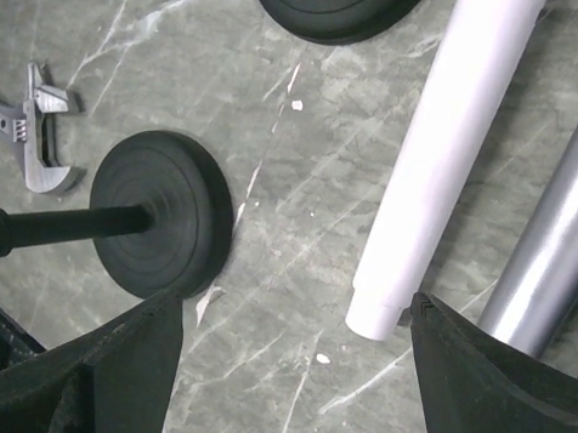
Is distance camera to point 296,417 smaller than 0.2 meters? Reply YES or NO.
NO

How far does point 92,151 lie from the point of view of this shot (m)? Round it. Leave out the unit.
0.38

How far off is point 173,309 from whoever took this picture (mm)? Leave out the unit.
142

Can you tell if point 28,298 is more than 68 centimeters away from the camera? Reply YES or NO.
NO

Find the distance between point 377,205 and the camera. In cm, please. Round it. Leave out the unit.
27

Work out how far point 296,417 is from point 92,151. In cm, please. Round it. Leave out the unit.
23

